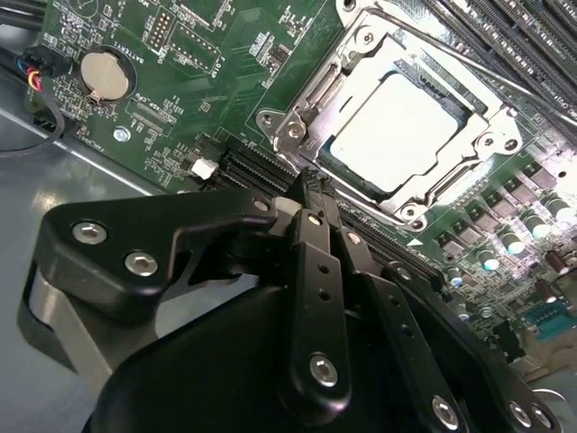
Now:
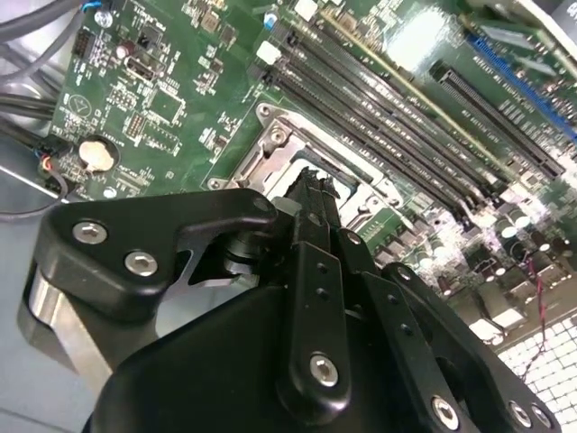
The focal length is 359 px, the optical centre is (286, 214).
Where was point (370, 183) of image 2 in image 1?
[482, 115]
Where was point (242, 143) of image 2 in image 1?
[309, 56]
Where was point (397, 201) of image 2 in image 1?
[515, 142]
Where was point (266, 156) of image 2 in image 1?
[346, 72]
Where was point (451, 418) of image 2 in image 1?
on the gripper
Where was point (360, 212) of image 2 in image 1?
[463, 158]
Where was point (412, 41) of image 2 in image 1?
out of view
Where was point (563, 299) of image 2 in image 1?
out of view
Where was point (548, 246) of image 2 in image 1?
out of view
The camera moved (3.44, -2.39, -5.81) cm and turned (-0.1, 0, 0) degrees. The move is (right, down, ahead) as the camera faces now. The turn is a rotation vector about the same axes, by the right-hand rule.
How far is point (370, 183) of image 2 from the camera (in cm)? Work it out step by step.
Match in image 1: (482, 115)
Lens distortion: small
Without the rotation = (482, 115) rotated by (0.1, 0, 0) degrees = (482, 114)
Parallax in x = 482 − 370 = 112 px
Pixels from centre = 482 − 286 = 196 px
Depth = (focal length × move right − pixels from centre × move ahead) / parallax = (359 × 3.44 − 196 × (-5.81)) / 112 = (1234.96 − (-1138.76)) / 112 = 2373.72 / 112 = 21.2 cm
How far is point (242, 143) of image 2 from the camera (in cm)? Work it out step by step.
Match in image 1: (309, 56)
Lens distortion: small
Without the rotation = (309, 56) rotated by (0.1, 0, 0) degrees = (309, 55)
Parallax in y = 55 − 143 = -88 px
Pixels from centre = 55 − 214 = -159 px
Depth = (focal length × move down − pixels from centre × move ahead) / parallax = (359 × (-2.39) − (-159) × (-5.81)) / (-88) = (-858.01 − 923.79) / (-88) = -1781.8 / (-88) = 20.2 cm
